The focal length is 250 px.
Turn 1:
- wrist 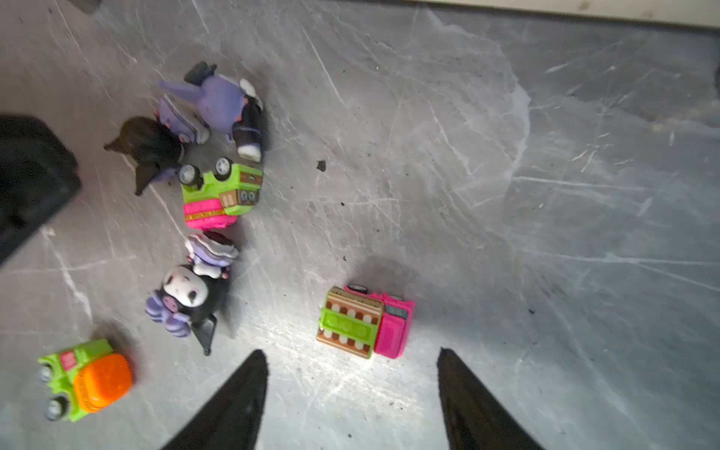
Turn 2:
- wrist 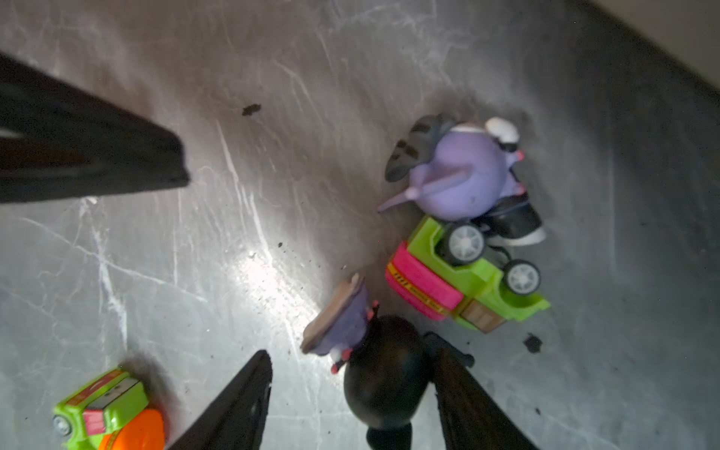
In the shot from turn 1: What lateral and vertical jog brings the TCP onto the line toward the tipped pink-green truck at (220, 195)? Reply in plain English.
That's 7.9 cm to the left and 2.9 cm up.
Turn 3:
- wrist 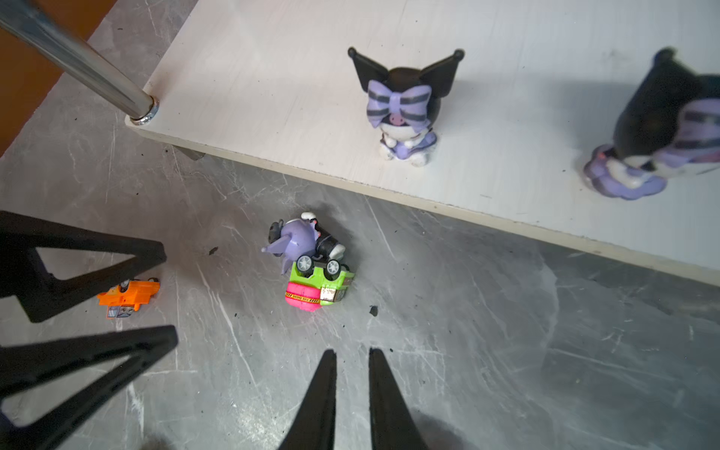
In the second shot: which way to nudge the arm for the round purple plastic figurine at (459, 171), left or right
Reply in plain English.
From what I can see, right.
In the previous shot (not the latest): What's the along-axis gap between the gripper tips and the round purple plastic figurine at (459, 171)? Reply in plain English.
About 1.4 cm.
